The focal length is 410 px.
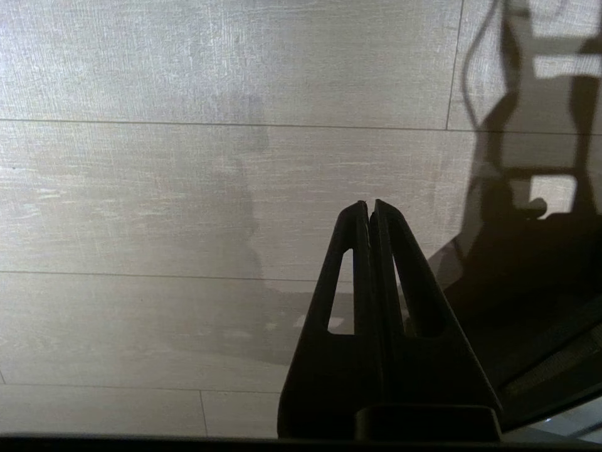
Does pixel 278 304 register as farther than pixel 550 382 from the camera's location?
Yes

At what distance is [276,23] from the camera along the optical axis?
41.1cm

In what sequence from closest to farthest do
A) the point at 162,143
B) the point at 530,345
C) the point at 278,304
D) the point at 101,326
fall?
the point at 530,345, the point at 162,143, the point at 278,304, the point at 101,326

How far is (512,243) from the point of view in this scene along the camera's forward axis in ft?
1.567

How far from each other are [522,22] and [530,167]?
15.1cm

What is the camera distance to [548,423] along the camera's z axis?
11.38 inches

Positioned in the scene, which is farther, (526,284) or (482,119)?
(526,284)

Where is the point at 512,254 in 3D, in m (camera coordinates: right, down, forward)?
(0.261, 0.035, 0.483)

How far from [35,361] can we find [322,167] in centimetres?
52.1

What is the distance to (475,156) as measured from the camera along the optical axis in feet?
1.451

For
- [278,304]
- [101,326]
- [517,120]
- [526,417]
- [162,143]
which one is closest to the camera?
[526,417]

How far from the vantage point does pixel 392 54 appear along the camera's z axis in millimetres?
410

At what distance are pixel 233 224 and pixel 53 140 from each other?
22.0 cm

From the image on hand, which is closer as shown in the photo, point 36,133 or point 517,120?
point 517,120

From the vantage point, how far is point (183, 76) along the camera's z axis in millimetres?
440

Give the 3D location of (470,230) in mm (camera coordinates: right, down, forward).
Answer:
(204, 4, 477)

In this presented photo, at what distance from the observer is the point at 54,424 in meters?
0.690

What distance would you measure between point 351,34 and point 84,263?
429 millimetres

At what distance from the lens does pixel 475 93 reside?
0.417 meters

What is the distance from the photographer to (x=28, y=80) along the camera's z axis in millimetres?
459

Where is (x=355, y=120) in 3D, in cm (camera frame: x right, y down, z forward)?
(6.0, -11.4, 44.1)

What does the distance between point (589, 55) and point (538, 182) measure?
136 millimetres

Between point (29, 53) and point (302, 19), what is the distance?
0.286m
